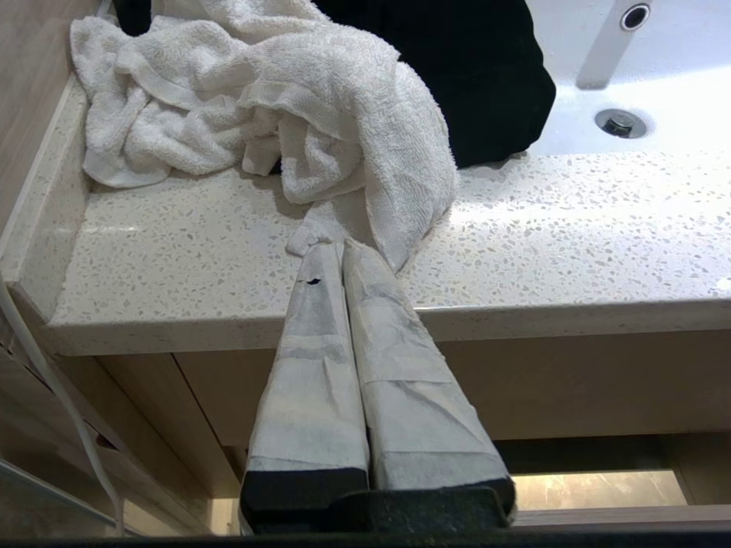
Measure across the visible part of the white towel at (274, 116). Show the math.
Actual size: about 29.0 cm
Edge pixels: (72, 43), (456, 182)
Apparent size = sqrt((456 - 72)^2 + (182 - 43)^2) = 408 px
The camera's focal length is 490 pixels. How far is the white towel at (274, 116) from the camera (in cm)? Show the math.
Depth = focal length * actual size / apparent size = 490 * 29.0 / 408 = 34.8 cm
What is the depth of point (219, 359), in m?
0.398
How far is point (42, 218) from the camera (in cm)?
28.7
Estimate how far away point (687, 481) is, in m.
0.799
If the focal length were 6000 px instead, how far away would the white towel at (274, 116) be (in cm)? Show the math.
Depth = focal length * actual size / apparent size = 6000 * 29.0 / 408 = 426.5 cm
